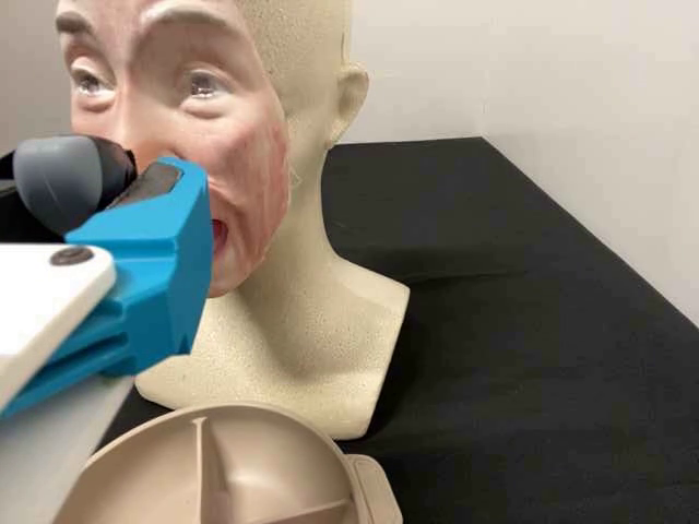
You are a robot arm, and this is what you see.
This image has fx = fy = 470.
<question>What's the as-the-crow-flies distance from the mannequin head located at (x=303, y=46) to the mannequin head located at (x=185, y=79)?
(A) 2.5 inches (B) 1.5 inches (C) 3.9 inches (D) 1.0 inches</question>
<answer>A</answer>
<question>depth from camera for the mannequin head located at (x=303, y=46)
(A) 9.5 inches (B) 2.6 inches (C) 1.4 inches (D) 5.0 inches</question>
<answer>A</answer>
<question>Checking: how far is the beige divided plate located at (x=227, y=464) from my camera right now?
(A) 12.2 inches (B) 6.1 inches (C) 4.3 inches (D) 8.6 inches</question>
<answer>A</answer>
